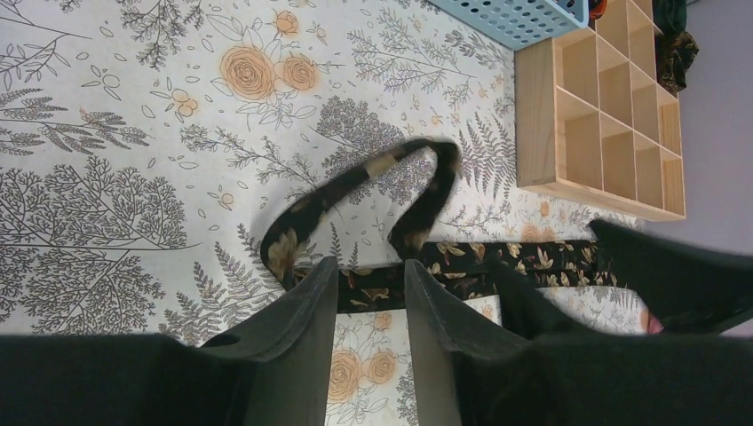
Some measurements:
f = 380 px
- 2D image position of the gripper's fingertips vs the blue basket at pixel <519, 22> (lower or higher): lower
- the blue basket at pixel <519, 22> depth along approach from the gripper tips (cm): 34.5
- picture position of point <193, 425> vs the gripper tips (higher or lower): lower
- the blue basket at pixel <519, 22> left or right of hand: right
